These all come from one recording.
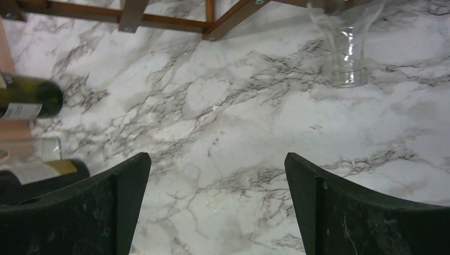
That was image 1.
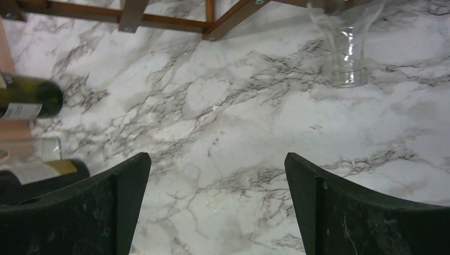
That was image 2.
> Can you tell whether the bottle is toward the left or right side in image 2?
Left
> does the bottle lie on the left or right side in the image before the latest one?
Left
